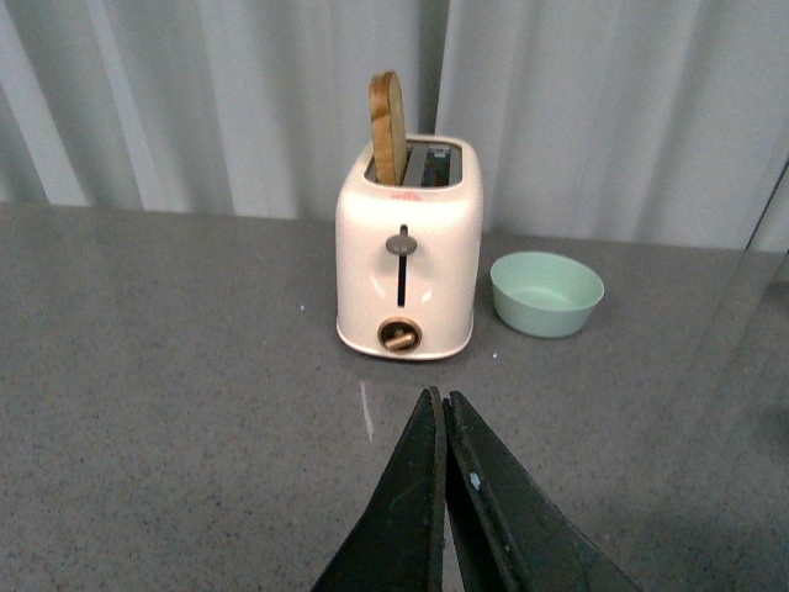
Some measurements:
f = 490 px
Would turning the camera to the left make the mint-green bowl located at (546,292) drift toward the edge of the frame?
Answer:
yes
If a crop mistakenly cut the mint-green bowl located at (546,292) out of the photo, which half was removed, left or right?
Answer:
right
